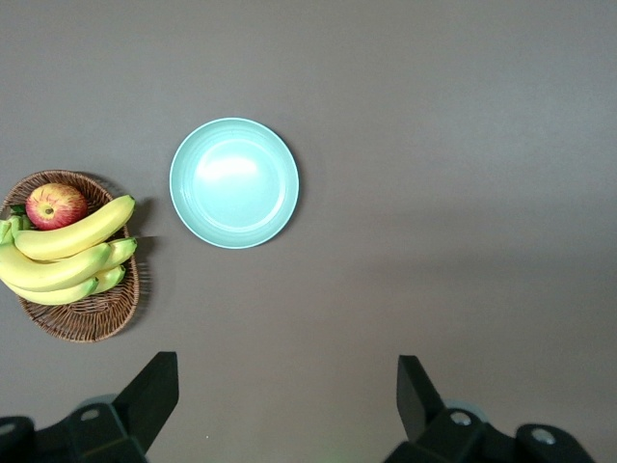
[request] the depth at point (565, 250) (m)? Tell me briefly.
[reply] Depth: 0.603 m.
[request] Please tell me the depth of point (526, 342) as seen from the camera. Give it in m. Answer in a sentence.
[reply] The camera is 0.628 m from point (526, 342).
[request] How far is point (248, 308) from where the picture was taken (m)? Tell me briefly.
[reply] Roughly 0.625 m.
